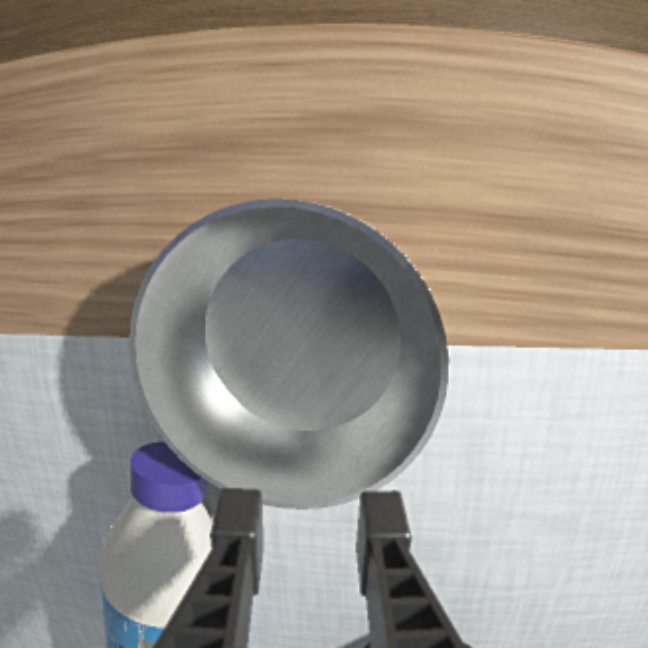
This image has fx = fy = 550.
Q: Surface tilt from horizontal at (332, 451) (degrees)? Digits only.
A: 57
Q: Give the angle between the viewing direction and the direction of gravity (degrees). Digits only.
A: 18
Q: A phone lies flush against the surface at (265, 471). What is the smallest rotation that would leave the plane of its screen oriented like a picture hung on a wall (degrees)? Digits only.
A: 20
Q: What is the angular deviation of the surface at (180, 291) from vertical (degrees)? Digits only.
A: 28
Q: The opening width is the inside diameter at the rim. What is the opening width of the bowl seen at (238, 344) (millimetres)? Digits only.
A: 100
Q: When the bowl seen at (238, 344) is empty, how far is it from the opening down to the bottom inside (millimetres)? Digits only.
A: 31
